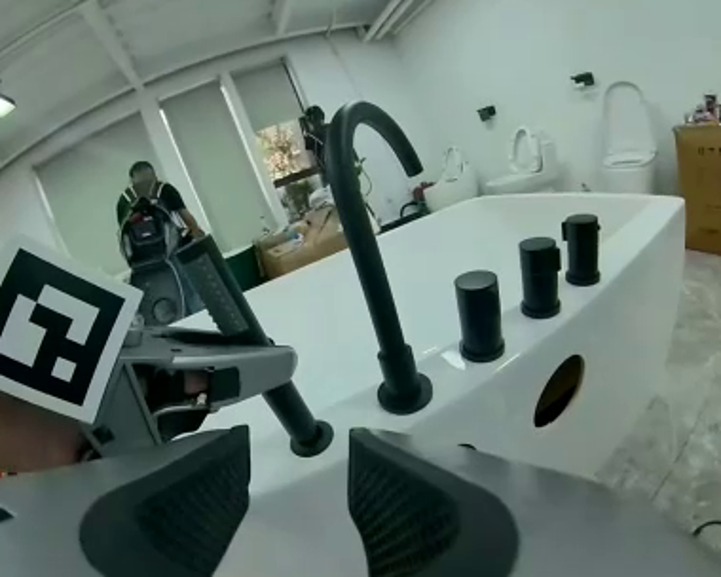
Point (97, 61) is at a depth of 215.1 centimeters.
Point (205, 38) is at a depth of 302.7 centimeters.
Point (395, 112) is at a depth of 481.3 centimeters.
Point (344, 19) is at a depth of 380.9 centimeters.
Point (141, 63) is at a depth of 273.7 centimeters.
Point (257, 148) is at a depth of 425.3 centimeters.
